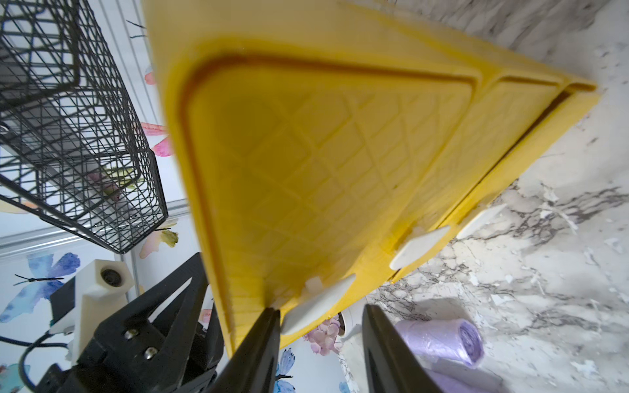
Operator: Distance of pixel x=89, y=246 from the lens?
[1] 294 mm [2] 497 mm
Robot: [2] 497 mm
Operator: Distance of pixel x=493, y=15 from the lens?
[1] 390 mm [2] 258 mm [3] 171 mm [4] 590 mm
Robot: [3] 171 mm
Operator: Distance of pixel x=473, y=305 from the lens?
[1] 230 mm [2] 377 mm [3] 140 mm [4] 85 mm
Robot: [1] 230 mm
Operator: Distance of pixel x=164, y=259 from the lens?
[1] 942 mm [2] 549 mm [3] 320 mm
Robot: [2] 549 mm
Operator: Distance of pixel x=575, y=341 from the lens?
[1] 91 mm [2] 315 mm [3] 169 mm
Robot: [3] 169 mm
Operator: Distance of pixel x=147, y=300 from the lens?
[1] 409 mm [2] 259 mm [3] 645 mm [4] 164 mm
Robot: [4] 164 mm
